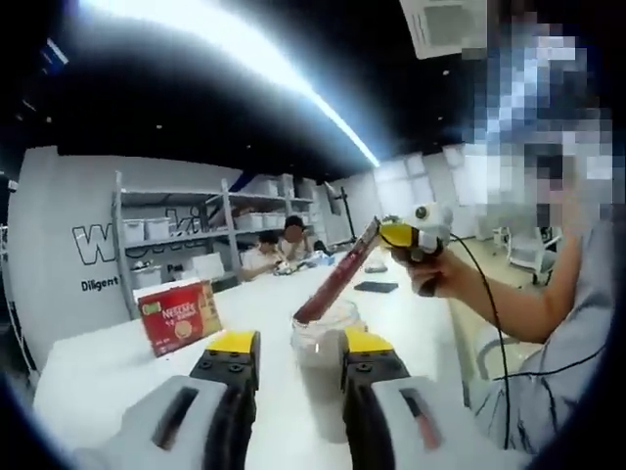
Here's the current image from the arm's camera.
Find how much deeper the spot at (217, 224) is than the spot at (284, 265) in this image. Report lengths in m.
1.59
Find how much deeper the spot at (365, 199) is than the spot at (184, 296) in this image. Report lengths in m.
4.88
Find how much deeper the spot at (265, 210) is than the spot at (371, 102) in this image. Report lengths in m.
1.79
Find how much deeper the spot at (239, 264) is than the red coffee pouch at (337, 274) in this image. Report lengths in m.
2.45
